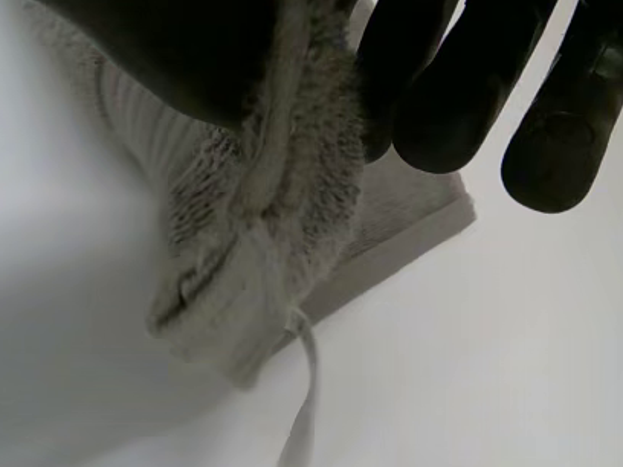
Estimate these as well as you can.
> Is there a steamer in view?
No, there isn't one.
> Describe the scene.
Black robotic fingers reach in from the top of the view, over a bunched, greyish fuzzy fabric. A thin pale strip hangs down from the fabric, and a flatter grey piece with a straight edge shows behind it. The background is a plain white surface.
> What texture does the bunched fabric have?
Fuzzy, with ribbed or knit-like areas.
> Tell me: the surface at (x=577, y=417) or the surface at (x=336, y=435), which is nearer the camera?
the surface at (x=336, y=435)
